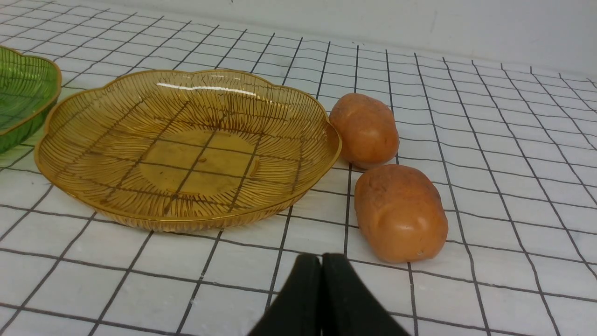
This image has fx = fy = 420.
Query: How much jaw opening does the potato at (401, 216) require? Give it in centimetres. Just the number.
Result: 6.3
Query: What is the distance between the camera and the potato at (401, 216)? Give it in centimetres. Just the number.
Result: 29.5
Query: Estimate how far the green plate at (30, 73) lies from the amber plate at (189, 152) in the physical scene. Give it in centimetres. Just the number.
Result: 21.1
